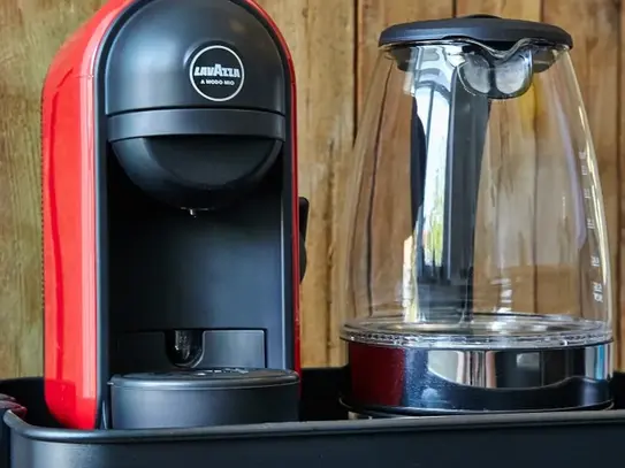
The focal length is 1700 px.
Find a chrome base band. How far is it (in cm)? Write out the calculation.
Position in the image: (478, 381)
Edges: (349, 381), (609, 378)
Span in pixels = sqrt((609 - 349)^2 + (381 - 378)^2) = 260 px
Actual span: about 15.5 cm
Distance from the camera = focal length * actual span / span in pixels = 1700 * 15.5 / 260 = 101.3 cm
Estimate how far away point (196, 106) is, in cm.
91.8
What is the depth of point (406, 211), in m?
1.21
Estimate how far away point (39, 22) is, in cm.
123.5
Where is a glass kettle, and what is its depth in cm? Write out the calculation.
Position in the image: (475, 227)
Edges: (472, 16), (479, 409)
Span in pixels = sqrt((479 - 472)^2 + (409 - 16)^2) = 393 px
Actual span: about 27.1 cm
Distance from the camera = focal length * actual span / span in pixels = 1700 * 27.1 / 393 = 117.2 cm
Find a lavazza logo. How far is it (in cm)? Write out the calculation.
Position in the image: (216, 73)
Edges: (199, 51), (235, 96)
Span in pixels = sqrt((235 - 199)^2 + (96 - 51)^2) = 58 px
Actual span: about 3.1 cm
Distance from the camera = focal length * actual span / span in pixels = 1700 * 3.1 / 58 = 90.9 cm
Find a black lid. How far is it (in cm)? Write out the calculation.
Position in the image: (475, 31)
Edges: (383, 31), (570, 36)
Span in pixels = sqrt((570 - 383)^2 + (36 - 31)^2) = 187 px
Actual span: about 11.5 cm
Distance from the camera = focal length * actual span / span in pixels = 1700 * 11.5 / 187 = 104.5 cm
